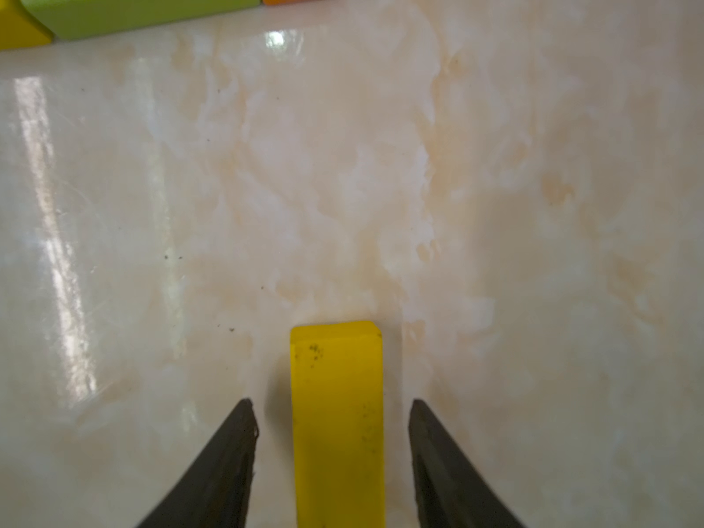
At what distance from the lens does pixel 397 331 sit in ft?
0.382

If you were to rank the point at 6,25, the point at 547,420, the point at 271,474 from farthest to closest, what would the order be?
1. the point at 547,420
2. the point at 271,474
3. the point at 6,25

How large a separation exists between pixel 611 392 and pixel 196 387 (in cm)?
17.7

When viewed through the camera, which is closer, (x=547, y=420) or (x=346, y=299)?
(x=346, y=299)

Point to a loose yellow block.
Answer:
(336,411)

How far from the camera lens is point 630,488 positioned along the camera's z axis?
14.9 centimetres

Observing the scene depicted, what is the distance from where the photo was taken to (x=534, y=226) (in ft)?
0.410

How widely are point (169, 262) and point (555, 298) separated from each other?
15.2 cm

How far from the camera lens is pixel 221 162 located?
9.6cm

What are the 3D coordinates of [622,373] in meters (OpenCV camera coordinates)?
(0.122, 0.046, 0.142)

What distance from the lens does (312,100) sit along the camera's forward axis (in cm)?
10.0

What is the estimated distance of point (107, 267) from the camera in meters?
0.092

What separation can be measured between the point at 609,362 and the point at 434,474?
0.114 meters

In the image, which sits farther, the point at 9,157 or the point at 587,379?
the point at 587,379

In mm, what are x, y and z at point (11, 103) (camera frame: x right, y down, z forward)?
(-102, -45, 81)

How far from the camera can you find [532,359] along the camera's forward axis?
13.1 cm

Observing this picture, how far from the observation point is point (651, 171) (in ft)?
0.443

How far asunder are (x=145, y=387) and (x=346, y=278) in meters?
0.078
